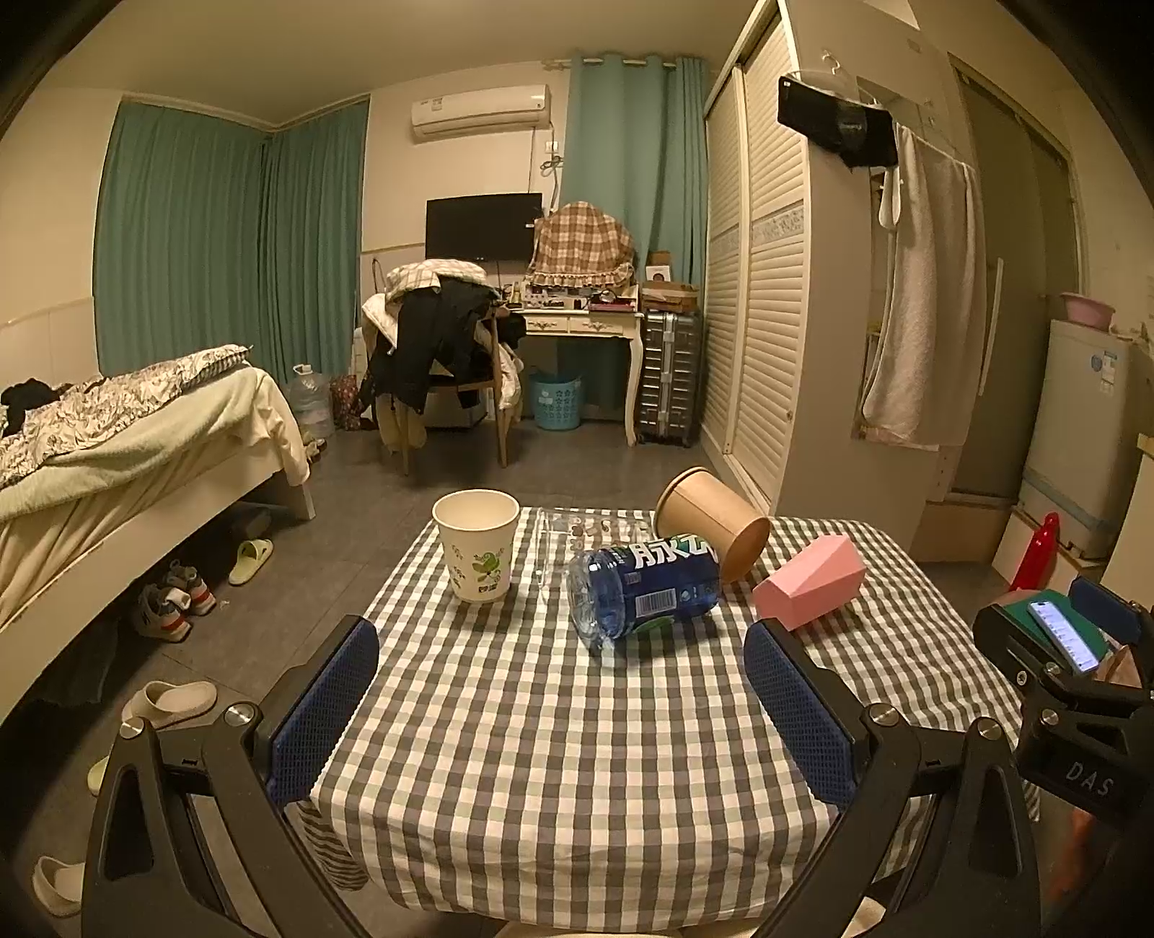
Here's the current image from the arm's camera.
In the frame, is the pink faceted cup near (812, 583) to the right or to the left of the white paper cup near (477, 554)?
right
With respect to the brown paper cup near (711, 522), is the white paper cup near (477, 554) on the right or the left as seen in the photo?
left
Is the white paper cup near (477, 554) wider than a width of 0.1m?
Nope.
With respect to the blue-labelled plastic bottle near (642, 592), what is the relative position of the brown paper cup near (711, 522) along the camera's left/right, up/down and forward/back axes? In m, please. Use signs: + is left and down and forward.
[-0.080, -0.044, 0.085]
